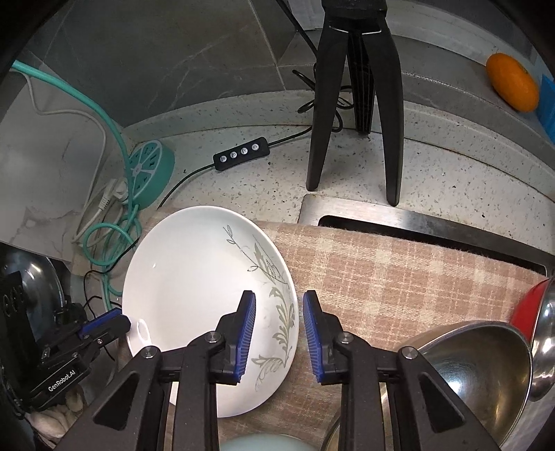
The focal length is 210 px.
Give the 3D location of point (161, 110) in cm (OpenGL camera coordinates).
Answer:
(-19.1, 21.2, -26.2)

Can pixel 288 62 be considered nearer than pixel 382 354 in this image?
No

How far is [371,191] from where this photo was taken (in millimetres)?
198

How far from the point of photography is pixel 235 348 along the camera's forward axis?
0.08 meters

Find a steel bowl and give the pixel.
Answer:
(475,378)

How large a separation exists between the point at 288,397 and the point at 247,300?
0.332ft

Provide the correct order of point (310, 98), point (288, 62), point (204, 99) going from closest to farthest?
point (288, 62) < point (310, 98) < point (204, 99)

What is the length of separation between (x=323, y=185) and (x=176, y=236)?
15.4cm

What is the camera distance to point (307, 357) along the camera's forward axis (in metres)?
0.15

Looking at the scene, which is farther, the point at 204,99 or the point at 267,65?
the point at 204,99

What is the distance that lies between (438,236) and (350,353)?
16.6 cm

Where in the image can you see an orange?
(512, 87)

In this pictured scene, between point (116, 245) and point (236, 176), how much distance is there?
21.2cm

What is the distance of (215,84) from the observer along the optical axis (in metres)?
0.20

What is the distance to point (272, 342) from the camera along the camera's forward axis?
14.9 cm

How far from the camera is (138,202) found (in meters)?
0.26

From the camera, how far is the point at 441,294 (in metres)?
0.13

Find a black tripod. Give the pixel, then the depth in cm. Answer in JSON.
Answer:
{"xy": [358, 104], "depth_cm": 15.5}

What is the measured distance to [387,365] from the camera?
6.6 centimetres

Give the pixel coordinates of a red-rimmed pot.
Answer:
(527, 309)

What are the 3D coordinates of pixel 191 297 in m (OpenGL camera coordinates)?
(-0.081, -0.053, -0.183)

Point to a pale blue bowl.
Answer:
(264, 444)

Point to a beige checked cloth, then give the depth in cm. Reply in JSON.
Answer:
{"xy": [399, 264], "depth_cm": 14.7}
